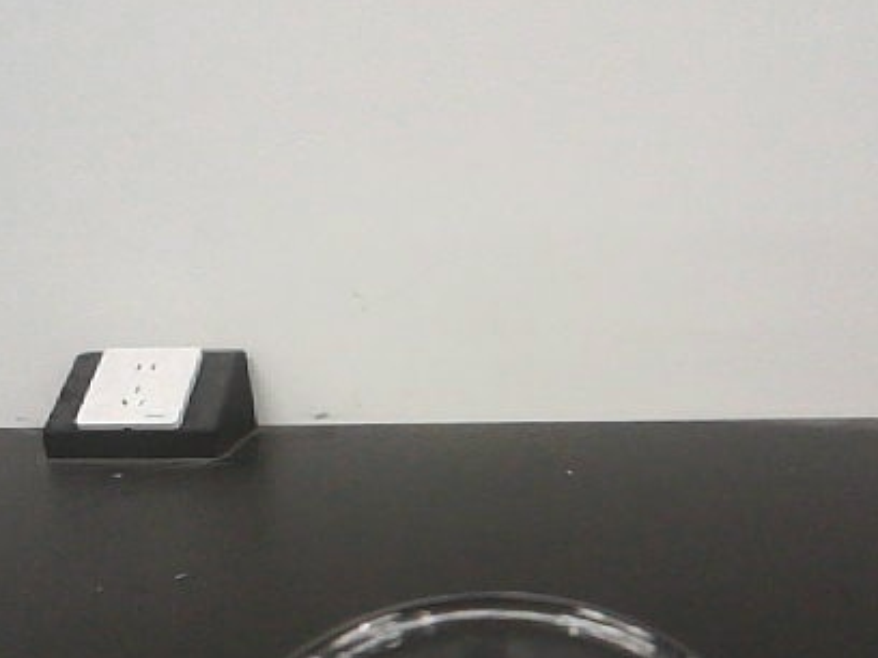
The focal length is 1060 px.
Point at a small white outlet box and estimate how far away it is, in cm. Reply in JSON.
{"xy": [138, 390], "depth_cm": 85.8}
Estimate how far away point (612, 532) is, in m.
0.651
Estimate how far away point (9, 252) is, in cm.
88.4
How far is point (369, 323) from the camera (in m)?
0.870
